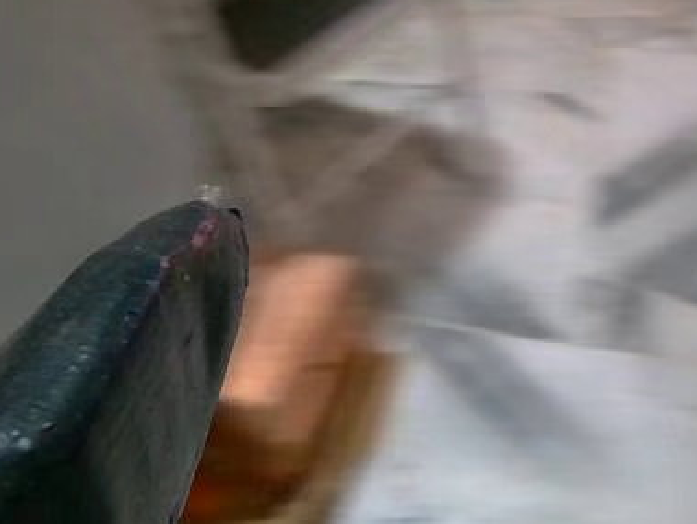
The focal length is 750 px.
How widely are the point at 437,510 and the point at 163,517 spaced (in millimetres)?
834

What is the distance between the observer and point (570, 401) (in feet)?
3.04

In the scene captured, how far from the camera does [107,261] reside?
8.1 centimetres

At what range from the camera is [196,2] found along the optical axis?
2.823 ft

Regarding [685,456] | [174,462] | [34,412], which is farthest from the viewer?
[685,456]

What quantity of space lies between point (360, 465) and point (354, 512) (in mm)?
53

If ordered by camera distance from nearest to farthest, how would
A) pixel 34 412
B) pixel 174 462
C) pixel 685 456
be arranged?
pixel 34 412 → pixel 174 462 → pixel 685 456

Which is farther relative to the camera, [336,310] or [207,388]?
[336,310]

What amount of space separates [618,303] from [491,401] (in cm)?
24.1

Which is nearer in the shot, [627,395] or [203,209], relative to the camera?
[203,209]

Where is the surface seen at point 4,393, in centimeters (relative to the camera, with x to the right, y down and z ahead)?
(-2.7, 1.0, 6.2)

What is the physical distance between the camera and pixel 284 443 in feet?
2.68

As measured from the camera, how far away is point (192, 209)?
98 mm

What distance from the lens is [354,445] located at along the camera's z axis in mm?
911

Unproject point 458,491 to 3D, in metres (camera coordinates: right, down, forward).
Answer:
(0.129, 0.262, 0.876)

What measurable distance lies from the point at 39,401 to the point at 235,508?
869mm

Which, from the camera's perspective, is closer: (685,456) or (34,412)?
(34,412)

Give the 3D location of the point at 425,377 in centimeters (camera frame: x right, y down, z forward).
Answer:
(10.2, 14.7, 97.8)

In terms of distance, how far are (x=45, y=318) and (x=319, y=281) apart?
2.570 feet

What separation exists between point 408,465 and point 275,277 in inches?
10.76

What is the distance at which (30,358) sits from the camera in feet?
0.21

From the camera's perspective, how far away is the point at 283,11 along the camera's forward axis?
876 mm

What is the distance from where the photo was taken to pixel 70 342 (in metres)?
0.07
